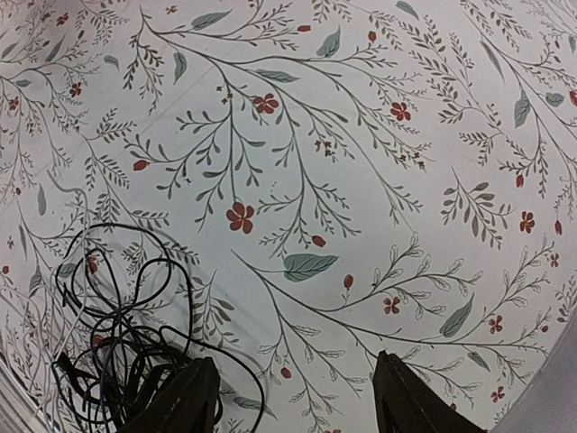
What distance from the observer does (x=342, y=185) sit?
0.187m

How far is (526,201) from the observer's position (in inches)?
7.26

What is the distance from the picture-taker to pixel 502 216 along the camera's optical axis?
18.4 cm

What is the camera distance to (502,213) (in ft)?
0.604

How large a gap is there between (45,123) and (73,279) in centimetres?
13.5

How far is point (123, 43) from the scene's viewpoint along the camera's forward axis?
0.652ft

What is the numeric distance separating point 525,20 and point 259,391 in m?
0.397

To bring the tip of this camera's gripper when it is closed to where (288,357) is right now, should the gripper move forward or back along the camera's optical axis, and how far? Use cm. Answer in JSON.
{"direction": "forward", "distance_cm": 8.6}

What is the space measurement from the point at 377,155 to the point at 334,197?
39 millimetres

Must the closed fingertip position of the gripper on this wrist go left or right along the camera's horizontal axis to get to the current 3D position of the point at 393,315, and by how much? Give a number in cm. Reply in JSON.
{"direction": "right", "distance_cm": 6.4}

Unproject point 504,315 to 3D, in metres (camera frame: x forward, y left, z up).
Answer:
(0.178, -0.156, -0.073)

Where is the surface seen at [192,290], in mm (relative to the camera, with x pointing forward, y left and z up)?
(183, 61, -48)

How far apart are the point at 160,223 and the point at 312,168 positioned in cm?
10.4

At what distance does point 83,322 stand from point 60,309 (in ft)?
0.080

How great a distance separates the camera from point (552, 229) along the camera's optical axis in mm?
182

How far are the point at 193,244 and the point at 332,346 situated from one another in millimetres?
108

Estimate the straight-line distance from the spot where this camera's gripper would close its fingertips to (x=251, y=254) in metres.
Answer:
0.098

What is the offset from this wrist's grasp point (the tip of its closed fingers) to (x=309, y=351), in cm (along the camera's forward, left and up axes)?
(8.6, -1.1, -3.3)

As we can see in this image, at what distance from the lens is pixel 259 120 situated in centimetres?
19.1

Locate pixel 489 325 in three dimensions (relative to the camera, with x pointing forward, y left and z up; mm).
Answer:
(178, -143, -79)

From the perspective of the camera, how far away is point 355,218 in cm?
18.5

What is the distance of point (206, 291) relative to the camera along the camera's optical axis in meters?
0.183
